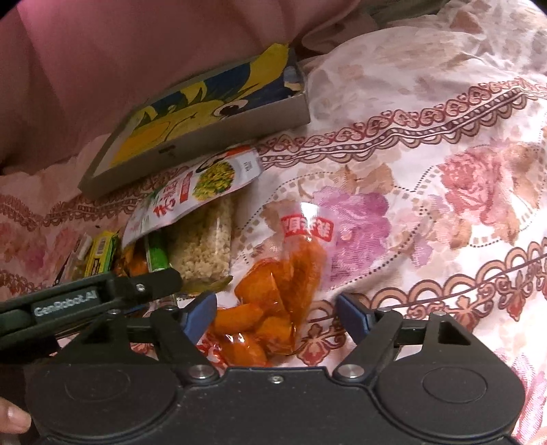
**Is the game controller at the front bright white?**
No, it's black.

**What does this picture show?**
It shows a black game controller, several packets and a shallow blue and yellow box on a floral cloth.

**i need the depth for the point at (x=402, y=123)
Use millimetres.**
Depth: 213mm.

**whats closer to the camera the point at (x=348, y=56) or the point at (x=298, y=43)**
That would be the point at (x=348, y=56).

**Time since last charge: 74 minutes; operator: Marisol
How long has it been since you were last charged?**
It has been 74 minutes since my last charge.

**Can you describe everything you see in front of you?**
I see a floral-patterned cloth with a black game controller at the front and a clear bag of orange pieces behind it. Further back are some other packets and a shallow box with blue and yellow artwork, with mauve fabric behind them. A black cylindrical device with white lettering comes in from the left, and a bit of a finger shows at the lower left.

